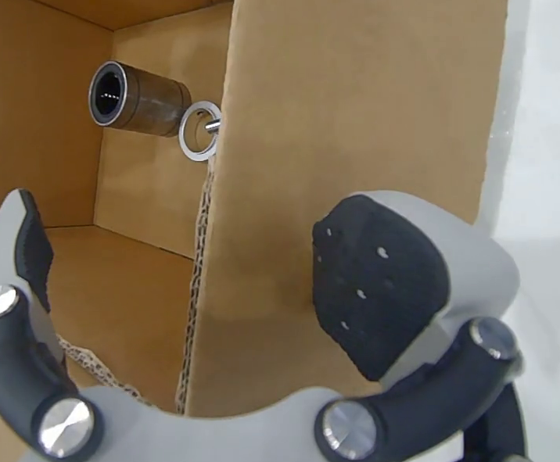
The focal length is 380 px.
Need the closer of point (509,131) and point (322,90) to the camera.
Point (322,90)
Need the closer of point (307,237) and point (97,302) to the camera.
Point (307,237)
Need the closer of point (258,196) and point (191,97) to the camera.
Point (258,196)
what's the real distance point (97,302) to point (509,131)
I need it in mm.
248 millimetres
Range to point (268,215), in mm?
112 millimetres
